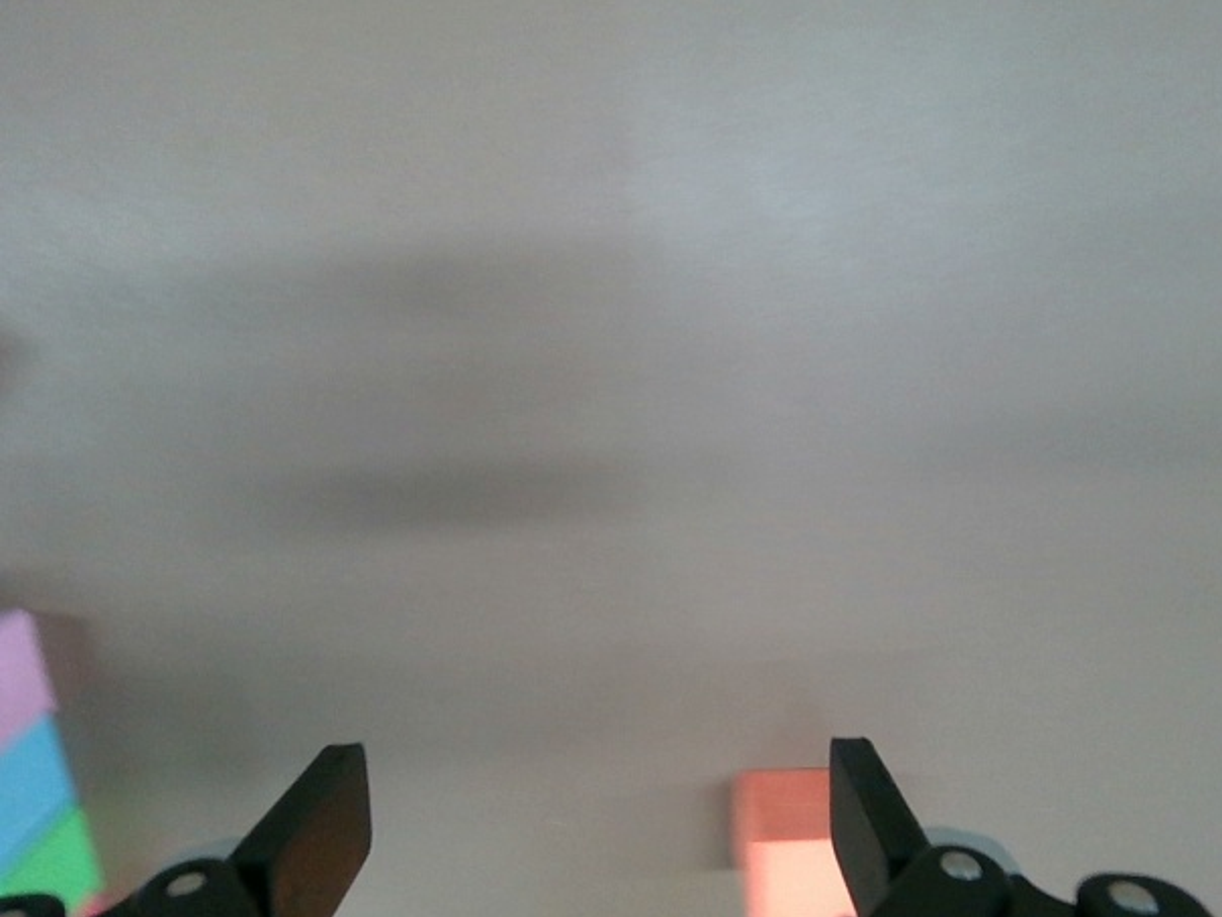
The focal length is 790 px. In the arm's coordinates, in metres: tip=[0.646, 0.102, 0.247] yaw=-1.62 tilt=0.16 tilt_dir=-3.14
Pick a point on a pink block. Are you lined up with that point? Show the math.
Pink block: at (25, 683)
Where the gripper would land: (621, 453)
Gap right in the image ~ -0.324 m
Gap up in the image ~ -0.119 m
Image right, in the arm's axes = (cos(yaw), sin(yaw)) = (cos(-1.62), sin(-1.62)) = (-0.049, -0.999)
Image up, in the arm's axes = (-sin(yaw), cos(yaw)) = (0.999, -0.049)
Move = gap right * image right + gap up * image up = -0.324 * (-0.049, -0.999) + (-0.119) * (0.999, -0.049) = (-0.103, 0.330) m
Target = tip + move = (0.646, 0.102) + (-0.103, 0.330) = (0.543, 0.432) m
Distance to move = sqrt((-0.103)**2 + 0.330**2) = 0.346 m
Lined up (within 0.02 m)? 0.346 >= 0.02, so no
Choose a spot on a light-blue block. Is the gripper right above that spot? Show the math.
Light-blue block: at (37, 794)
Where the gripper would land: (621, 453)
Gap right in the image ~ -0.324 m
Gap up in the image ~ -0.182 m
Image right, in the arm's axes = (cos(yaw), sin(yaw)) = (cos(-1.62), sin(-1.62)) = (-0.049, -0.999)
Image up, in the arm's axes = (-sin(yaw), cos(yaw)) = (0.999, -0.049)
Move = gap right * image right + gap up * image up = -0.324 * (-0.049, -0.999) + (-0.182) * (0.999, -0.049) = (-0.166, 0.333) m
Target = tip + move = (0.646, 0.102) + (-0.166, 0.333) = (0.480, 0.435) m
Distance to move = sqrt((-0.166)**2 + 0.333**2) = 0.372 m
Lined up (within 0.02 m)? 0.372 >= 0.02, so no
